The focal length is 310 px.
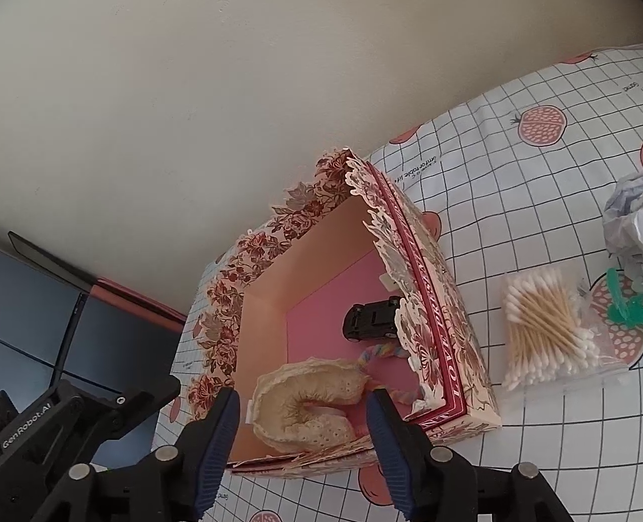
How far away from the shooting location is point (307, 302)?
1.326 feet

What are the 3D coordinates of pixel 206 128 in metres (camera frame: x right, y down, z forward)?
(-0.221, -0.274, 0.549)

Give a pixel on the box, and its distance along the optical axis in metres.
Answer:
(454, 351), 0.150 metres

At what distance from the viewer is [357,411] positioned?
0.245 meters

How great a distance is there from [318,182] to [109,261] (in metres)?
1.282

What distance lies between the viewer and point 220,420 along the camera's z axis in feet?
0.283

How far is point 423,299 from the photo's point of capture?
0.161 meters

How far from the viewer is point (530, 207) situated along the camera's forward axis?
0.743ft

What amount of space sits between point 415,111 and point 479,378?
0.435 meters

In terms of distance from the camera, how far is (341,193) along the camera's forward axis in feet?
1.001

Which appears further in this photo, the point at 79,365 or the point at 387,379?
the point at 79,365

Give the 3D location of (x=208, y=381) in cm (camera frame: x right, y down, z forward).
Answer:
(-11.3, 12.0, 27.8)

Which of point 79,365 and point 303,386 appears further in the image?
point 79,365

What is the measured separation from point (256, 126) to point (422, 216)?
380mm

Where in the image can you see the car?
(371, 318)

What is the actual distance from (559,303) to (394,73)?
402mm

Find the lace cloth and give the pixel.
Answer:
(309, 411)

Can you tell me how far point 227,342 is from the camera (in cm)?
32.6

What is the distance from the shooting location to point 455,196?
30.0 cm

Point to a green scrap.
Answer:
[640, 311]

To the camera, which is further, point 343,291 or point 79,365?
point 79,365
